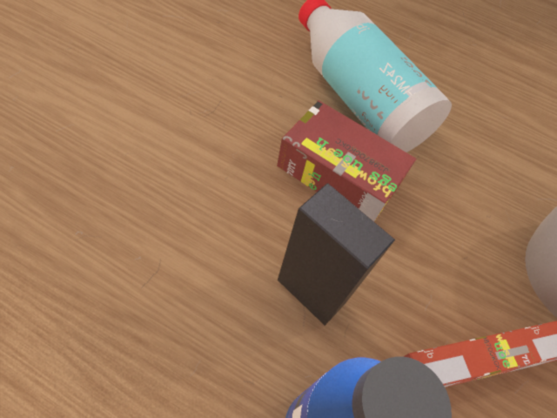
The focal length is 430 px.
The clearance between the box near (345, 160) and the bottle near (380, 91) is 0.5 cm.
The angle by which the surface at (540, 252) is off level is 83°.
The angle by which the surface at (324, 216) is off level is 0°.
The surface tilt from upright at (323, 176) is 0°.
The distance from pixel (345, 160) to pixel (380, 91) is 6.9 cm.
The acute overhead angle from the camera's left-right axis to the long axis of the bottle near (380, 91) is 59°.
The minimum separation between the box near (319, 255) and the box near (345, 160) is 5.9 cm.
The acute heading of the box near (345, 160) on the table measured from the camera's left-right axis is 36°.
